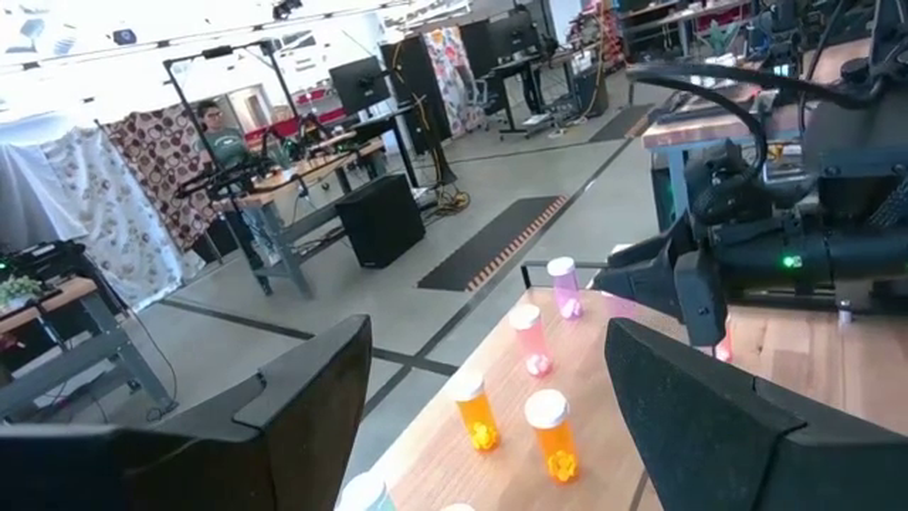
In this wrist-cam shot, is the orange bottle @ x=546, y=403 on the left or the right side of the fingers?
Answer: right
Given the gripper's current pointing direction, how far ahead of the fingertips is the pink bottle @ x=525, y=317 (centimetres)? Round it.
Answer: 26
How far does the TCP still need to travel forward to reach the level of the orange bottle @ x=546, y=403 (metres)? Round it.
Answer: 0.15
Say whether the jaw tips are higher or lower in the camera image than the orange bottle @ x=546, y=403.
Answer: higher
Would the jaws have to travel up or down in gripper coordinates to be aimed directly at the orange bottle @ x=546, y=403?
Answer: down
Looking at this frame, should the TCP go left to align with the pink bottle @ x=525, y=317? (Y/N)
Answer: N
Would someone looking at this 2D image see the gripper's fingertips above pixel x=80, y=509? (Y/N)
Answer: Y
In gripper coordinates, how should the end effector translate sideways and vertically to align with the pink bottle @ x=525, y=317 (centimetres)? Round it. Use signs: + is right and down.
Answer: (5, 13)
